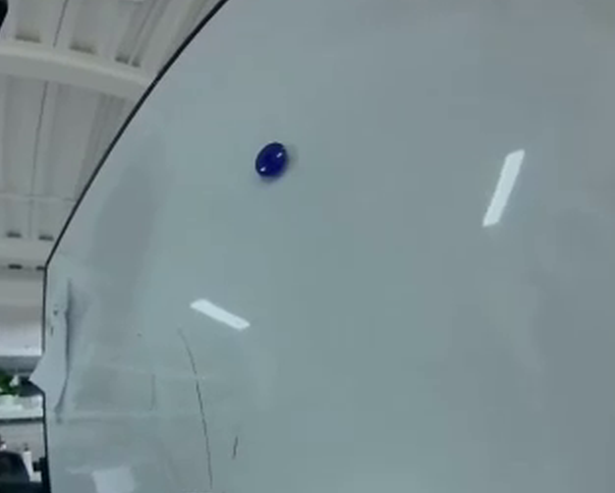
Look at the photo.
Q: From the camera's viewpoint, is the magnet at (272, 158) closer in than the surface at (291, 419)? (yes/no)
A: No.
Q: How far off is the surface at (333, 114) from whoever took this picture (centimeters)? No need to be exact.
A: Roughly 25cm.
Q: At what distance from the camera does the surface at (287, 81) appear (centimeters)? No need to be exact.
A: Roughly 29cm.
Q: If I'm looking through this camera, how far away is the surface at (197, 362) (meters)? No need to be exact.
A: Roughly 0.24m.
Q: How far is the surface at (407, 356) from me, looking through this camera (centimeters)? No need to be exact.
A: Roughly 16cm.
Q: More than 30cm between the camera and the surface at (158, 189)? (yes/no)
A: Yes.
